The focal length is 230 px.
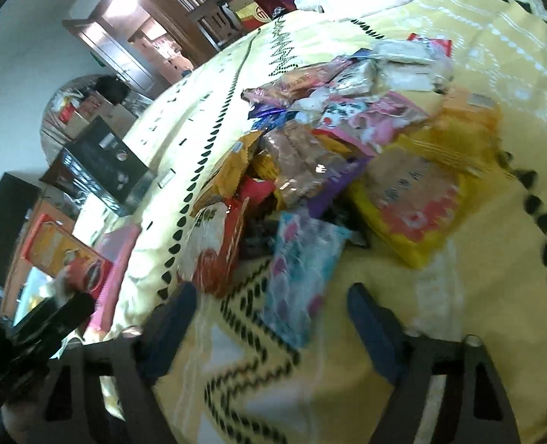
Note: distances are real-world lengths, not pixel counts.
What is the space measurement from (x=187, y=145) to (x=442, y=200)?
41.5cm

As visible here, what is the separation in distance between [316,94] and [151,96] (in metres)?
2.482

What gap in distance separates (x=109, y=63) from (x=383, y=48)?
2.579 metres

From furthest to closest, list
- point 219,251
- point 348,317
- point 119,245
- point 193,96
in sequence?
point 193,96 > point 119,245 > point 219,251 > point 348,317

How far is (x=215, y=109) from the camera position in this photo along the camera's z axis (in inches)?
17.13

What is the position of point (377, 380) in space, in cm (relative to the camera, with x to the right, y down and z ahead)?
(5.1, 7.7, 8.5)

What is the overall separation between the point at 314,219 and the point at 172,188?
11.11 inches

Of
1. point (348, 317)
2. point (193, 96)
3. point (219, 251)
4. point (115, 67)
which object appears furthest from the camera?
point (115, 67)

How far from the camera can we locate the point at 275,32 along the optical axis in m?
0.652

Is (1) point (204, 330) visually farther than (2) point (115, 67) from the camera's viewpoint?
No

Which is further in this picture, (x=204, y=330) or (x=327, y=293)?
(x=204, y=330)

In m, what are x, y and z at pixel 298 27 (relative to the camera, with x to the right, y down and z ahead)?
(0.082, -0.642, 0.560)

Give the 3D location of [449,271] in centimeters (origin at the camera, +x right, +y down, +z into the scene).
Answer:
(9.4, 2.6, 9.5)

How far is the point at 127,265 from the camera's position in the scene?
302 millimetres

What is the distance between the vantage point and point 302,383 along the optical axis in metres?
0.102

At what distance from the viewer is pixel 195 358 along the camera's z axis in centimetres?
15.2

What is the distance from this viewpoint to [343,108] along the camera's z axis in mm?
199

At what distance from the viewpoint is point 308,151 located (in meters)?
0.162

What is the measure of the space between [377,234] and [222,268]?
107 mm

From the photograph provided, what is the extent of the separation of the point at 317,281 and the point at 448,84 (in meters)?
0.242

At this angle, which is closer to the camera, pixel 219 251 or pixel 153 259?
pixel 219 251

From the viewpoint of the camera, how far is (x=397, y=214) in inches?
4.62

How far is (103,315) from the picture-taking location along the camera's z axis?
0.804 feet
